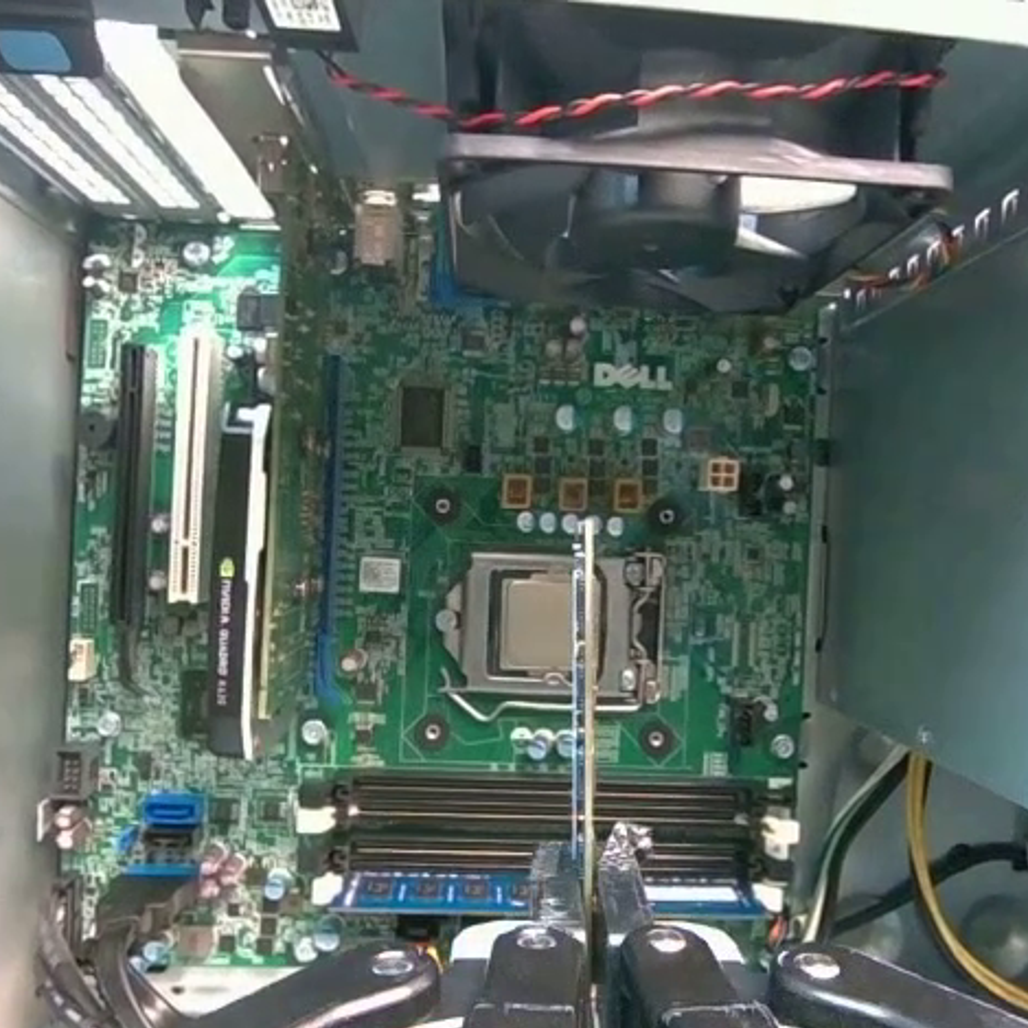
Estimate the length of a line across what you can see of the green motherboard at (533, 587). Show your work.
Actual size ≈ 24.2 cm
Opposite edges: (75, 565), (804, 601)
Size in the image = √((804 - 75)² + (601 - 565)²) = 730 px
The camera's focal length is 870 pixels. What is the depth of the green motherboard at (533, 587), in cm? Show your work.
Depth = focal length × actual size / size in the image = 870 × 24.2 / 730 = 28.8 cm
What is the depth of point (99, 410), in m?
0.278
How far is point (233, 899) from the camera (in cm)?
28.4
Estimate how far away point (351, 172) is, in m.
0.242
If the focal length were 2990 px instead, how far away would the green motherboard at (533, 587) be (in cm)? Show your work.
Depth = focal length × actual size / size in the image = 2990 × 24.2 / 730 = 99.1 cm
